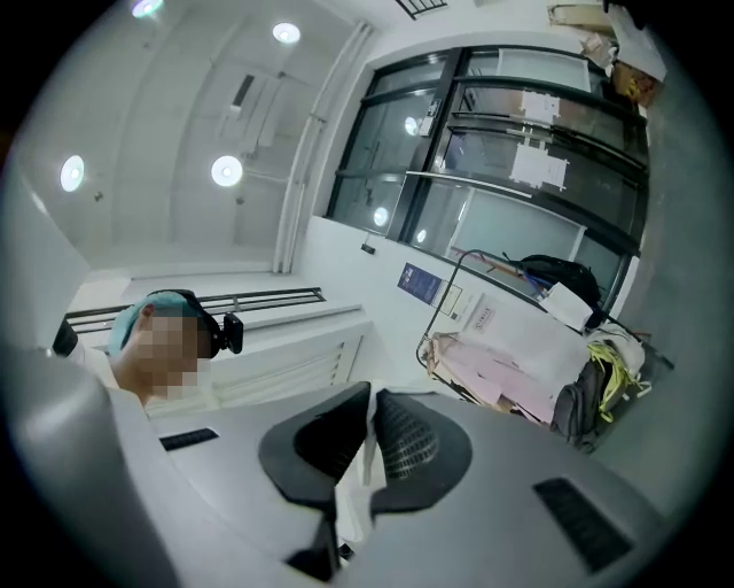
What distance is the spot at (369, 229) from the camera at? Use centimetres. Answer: 270.9 centimetres
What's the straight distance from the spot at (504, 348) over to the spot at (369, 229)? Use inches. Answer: 95.3 inches
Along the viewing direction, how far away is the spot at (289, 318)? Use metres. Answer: 1.691 metres
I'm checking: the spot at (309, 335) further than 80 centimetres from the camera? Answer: Yes
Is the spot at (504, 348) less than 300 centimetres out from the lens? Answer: Yes
